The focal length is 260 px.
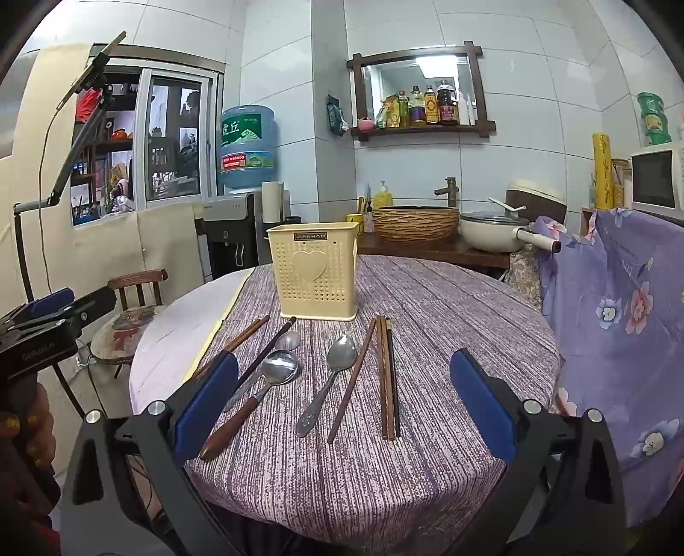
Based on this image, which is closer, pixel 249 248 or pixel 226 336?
pixel 226 336

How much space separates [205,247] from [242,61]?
112.1 centimetres

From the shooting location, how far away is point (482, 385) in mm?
78

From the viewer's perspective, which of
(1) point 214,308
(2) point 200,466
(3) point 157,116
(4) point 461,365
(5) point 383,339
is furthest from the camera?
(3) point 157,116

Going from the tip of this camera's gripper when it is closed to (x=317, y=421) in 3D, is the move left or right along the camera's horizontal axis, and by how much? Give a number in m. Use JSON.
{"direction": "left", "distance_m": 0.025}

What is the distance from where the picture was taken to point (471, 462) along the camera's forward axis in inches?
6.16

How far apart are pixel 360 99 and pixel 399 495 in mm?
1596

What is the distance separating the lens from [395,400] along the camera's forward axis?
0.804 feet

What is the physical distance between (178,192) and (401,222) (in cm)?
102.7

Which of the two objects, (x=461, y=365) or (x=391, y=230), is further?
(x=391, y=230)

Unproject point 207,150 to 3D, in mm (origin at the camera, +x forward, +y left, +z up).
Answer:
(1094, 683, 635)

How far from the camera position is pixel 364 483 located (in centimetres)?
15.6

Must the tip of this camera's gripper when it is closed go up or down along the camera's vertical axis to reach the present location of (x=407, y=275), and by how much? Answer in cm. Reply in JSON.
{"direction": "up", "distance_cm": 4.0}

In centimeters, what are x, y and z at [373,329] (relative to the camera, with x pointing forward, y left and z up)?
(39.3, -4.7, -8.1)

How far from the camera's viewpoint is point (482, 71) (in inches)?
35.54

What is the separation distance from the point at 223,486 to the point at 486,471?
0.214m

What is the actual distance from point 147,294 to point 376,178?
1.247 m

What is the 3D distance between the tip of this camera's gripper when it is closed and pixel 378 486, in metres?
0.127

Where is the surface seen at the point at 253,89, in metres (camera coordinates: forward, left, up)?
(1.099, 0.479, 1.012)

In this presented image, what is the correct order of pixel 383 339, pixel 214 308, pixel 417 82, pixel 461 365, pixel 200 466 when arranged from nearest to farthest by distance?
pixel 461 365 < pixel 200 466 < pixel 383 339 < pixel 214 308 < pixel 417 82

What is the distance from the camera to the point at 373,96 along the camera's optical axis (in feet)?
4.039

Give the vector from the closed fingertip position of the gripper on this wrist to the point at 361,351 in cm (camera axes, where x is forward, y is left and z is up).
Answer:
(20.5, -2.3, -6.1)

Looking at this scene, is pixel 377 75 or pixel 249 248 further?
pixel 377 75

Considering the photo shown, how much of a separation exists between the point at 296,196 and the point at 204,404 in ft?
3.892

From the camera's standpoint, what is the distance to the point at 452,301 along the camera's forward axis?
478mm

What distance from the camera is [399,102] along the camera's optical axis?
43.35 inches

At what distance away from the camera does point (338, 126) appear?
110.2 cm
